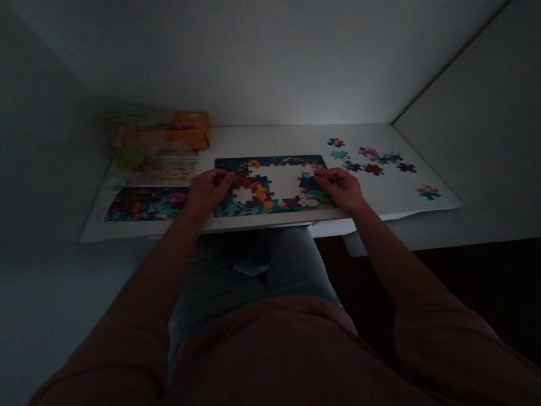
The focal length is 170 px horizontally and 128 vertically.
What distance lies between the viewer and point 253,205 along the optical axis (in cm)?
40.9

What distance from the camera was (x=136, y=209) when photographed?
1.245ft

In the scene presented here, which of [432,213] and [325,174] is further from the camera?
[432,213]

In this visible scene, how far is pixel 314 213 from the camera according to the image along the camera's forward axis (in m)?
0.419

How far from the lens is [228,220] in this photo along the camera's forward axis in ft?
1.258

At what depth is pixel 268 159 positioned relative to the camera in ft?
1.602

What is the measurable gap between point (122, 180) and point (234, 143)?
312 millimetres

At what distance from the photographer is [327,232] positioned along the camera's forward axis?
2.810ft

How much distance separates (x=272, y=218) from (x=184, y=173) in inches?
10.63

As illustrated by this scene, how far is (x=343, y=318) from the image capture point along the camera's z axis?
15.25 inches

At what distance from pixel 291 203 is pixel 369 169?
11.04 inches

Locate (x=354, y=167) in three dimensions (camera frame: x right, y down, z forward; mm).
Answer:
(242, -135, 497)

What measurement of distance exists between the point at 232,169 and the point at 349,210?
31.6 centimetres

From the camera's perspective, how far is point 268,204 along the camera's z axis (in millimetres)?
411

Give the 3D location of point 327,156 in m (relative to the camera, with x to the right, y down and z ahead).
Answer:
(0.169, -0.180, 0.512)

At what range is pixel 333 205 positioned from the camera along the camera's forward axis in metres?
0.424

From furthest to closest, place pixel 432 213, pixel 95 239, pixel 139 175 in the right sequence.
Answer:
pixel 432 213, pixel 139 175, pixel 95 239

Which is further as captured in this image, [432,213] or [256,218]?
[432,213]

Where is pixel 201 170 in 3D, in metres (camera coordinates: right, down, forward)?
(-0.181, -0.114, 0.453)

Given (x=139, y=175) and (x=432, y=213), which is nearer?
(x=139, y=175)

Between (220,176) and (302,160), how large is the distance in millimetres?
246

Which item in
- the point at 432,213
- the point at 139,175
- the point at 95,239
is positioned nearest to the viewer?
the point at 95,239

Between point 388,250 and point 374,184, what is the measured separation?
0.236 m
